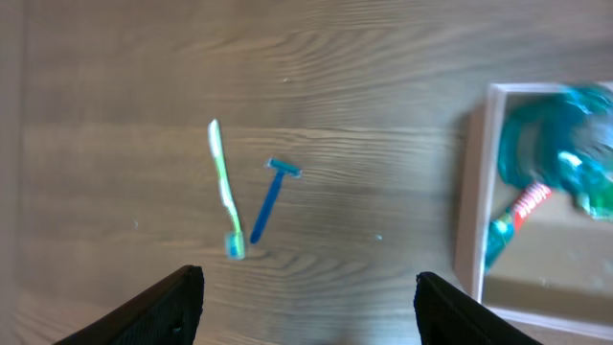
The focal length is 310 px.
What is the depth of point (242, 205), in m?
0.417
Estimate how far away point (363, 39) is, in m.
0.376
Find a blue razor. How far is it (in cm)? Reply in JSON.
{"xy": [283, 168], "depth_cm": 39.9}
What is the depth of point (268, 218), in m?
0.407
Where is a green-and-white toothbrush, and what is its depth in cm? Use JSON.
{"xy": [235, 242], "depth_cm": 41.9}
